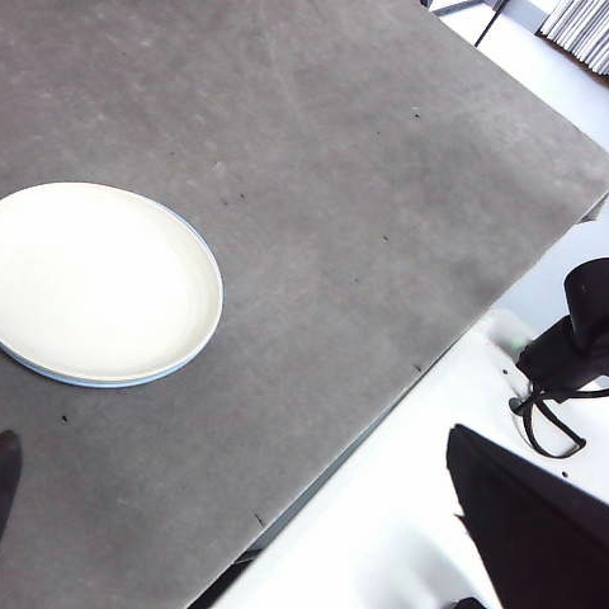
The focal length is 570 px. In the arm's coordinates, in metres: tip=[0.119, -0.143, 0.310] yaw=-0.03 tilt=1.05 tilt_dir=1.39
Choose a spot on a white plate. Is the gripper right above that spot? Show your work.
White plate: at (90, 282)
Going straight down, the gripper lands: below the picture
Gap right in the picture ≈ -0.058 m
Gap up in the picture ≈ 0.264 m
Picture right, in the arm's axes = (cos(yaw), sin(yaw)) = (cos(-0.03), sin(-0.03)) = (1.000, -0.030)
Picture up, in the arm's axes = (-sin(yaw), cos(yaw)) = (0.030, 1.000)
Move = gap right × picture right + gap up × picture up = -0.058 × (1.000, -0.030) + 0.264 × (0.030, 1.000) = (-0.050, 0.266) m
New position = tip + move = (0.119, -0.143) + (-0.050, 0.266) = (0.069, 0.123) m
Length of the move = √((-0.050)² + 0.266²) = 0.271 m
Lined up (within 0.02 m)? 0.271 ≥ 0.02, so no
